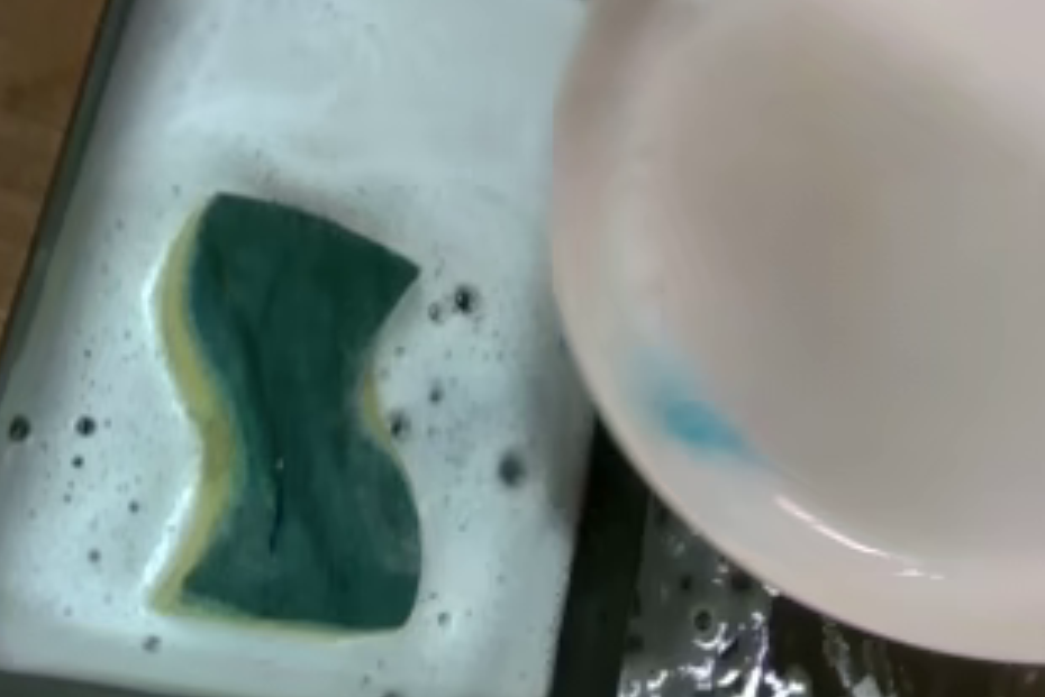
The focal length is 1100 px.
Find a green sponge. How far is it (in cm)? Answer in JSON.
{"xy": [278, 287], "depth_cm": 29.7}
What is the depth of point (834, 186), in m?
0.223
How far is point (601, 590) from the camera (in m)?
0.341
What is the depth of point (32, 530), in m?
0.282
